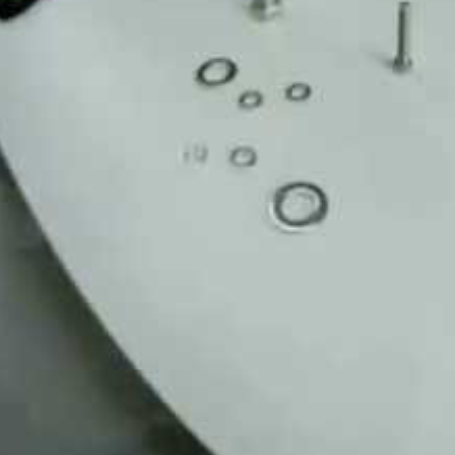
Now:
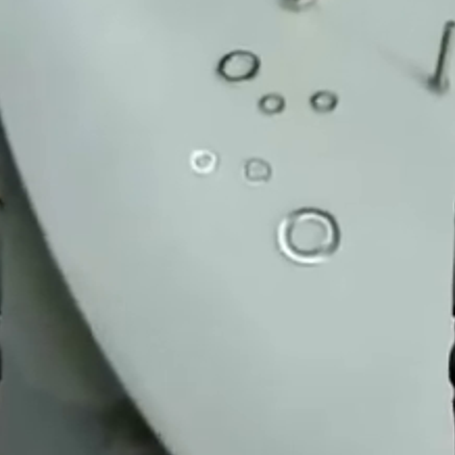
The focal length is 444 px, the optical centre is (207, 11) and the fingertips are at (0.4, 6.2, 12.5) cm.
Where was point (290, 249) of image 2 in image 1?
[280, 220]
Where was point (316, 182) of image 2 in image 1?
[299, 160]
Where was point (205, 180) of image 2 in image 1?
[194, 172]
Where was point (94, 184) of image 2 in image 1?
[92, 190]
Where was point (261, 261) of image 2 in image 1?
[253, 235]
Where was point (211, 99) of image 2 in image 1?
[194, 102]
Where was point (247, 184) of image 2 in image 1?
[234, 170]
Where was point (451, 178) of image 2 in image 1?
[427, 146]
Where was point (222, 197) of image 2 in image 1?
[211, 184]
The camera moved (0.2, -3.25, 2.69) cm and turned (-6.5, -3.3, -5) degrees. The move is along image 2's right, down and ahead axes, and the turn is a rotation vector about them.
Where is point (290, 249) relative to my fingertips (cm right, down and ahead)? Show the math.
Same point in image 1: (280, 220)
Lens distortion: too large to triangulate
Estimated depth ≈ 21.8 cm
Right of the camera ≈ 4.6 cm
Down from the camera ≈ 13.2 cm
Offset = (right, down, depth) - fingertips = (4.6, 13.2, 21.8) - (0.4, 6.2, 12.5) = (4.2, 7.0, 9.3) cm
Would the fingertips close on that exact spot? no
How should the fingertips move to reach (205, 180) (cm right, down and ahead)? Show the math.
Same point in image 1: (194, 172)
Lens distortion: small
Corrected for the turn = (194, 172) rotated by (6.5, 3.3, 5) degrees = (208, 116)
Shift in y = 116 - 180 = -64 px
Pixels from centre = 116 - 11 = 105 px
Depth = (focal length · move down - pixels from centre · move ahead) / shift = (444 · (-3.25) - 105 · 2.69) / (-64) = (-1443 - 282.45) / (-64) = -1725.45 / (-64) = 27.0 cm
Right of the camera ≈ -0.1 cm
Down from the camera ≈ 10.8 cm
Offset = (right, down, depth) - fingertips = (-0.1, 10.8, 27.0) - (0.4, 6.2, 12.5) = (-0.5, 4.6, 14.5) cm
Would the fingertips close on that exact spot? no
